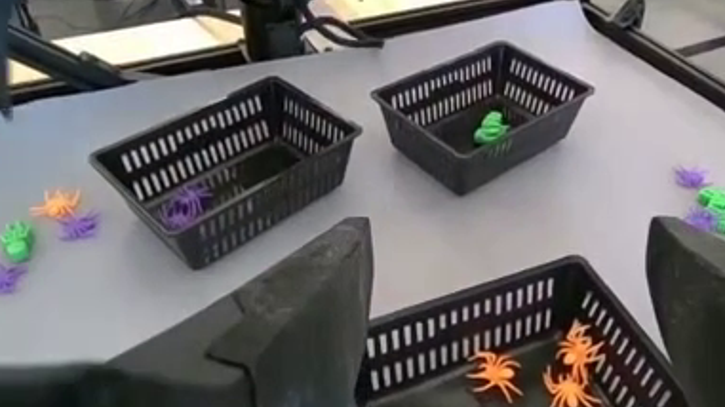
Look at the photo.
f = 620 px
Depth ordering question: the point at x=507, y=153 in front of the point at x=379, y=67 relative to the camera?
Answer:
Yes
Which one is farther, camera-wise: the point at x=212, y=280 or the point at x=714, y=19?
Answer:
The point at x=714, y=19
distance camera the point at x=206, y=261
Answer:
436 mm
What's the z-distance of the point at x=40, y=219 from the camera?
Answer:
484 mm
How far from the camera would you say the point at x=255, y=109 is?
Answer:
521 mm
